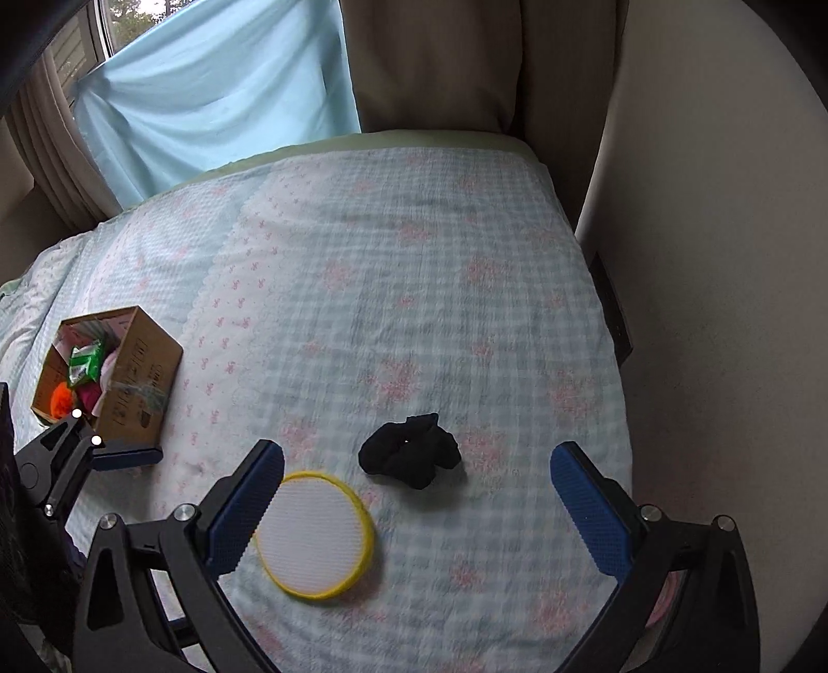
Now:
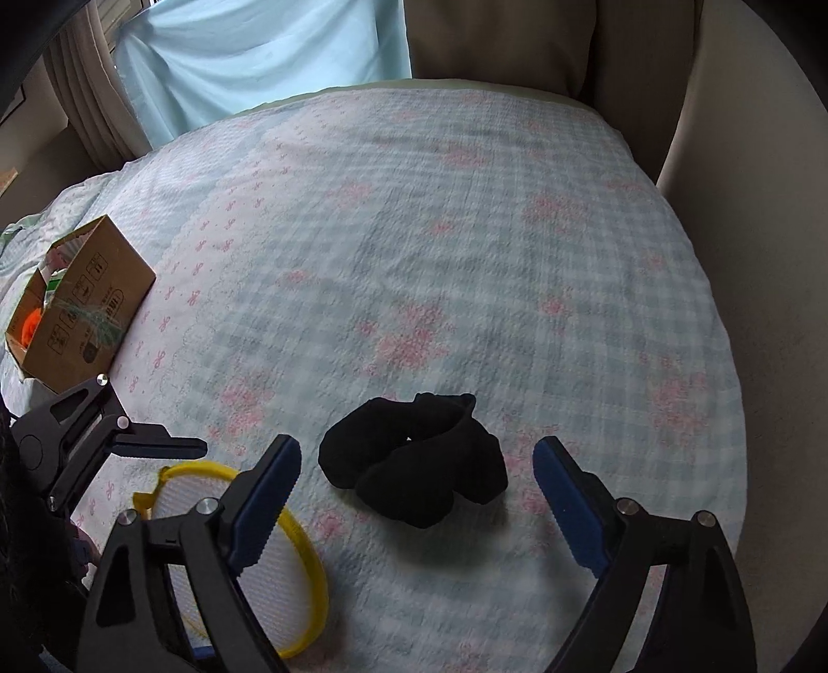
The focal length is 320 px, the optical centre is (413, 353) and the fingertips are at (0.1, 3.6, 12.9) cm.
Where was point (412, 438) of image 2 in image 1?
[408, 440]
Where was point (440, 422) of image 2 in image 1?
[421, 430]
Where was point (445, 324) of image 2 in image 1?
[416, 372]
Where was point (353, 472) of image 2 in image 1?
[380, 464]
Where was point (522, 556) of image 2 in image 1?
[480, 498]
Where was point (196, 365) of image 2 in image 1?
[251, 417]
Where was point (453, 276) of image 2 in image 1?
[417, 338]
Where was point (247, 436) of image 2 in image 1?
[305, 458]
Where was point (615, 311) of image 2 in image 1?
[523, 346]
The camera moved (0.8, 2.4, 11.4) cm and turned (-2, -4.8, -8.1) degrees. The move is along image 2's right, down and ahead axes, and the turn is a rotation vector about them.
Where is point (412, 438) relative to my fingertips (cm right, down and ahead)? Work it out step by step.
In image 1: (408, 440)
Lens distortion: too large to triangulate
Estimated depth ≈ 11.1 cm
Right of the camera = (x − centre x) × depth ÷ focal length = (412 − 413) × 11.1 ÷ 320 = 0.0 cm
Down from the camera = (y − centre y) × depth ÷ focal length = (438 − 353) × 11.1 ÷ 320 = 2.9 cm
From the fingertips = (right, down, depth) − fingertips = (0.0, 2.9, 11.1) − (0.1, 3.6, 12.9) = (-0.1, -0.7, -1.8) cm
Between the fingers? maybe
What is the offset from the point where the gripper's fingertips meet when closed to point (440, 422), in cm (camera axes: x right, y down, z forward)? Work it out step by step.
In image 1: (421, 430)
Lens distortion: small
Corrected for the turn = (421, 430) rotated by (2, 4.8, 8.1) degrees = (438, 421)
Disparity in x = 438 − 440 = -2 px, too small to triangulate
Estimated depth ≈ 11.0 cm
Right of the camera = (x − centre x) × depth ÷ focal length = (440 − 413) × 11.0 ÷ 320 = 0.9 cm
Down from the camera = (y − centre y) × depth ÷ focal length = (422 − 353) × 11.0 ÷ 320 = 2.4 cm
From the fingertips = (right, down, depth) − fingertips = (0.9, 2.4, 11.0) − (0.1, 3.6, 12.9) = (0.8, -1.2, -1.9) cm
Between the fingers? maybe
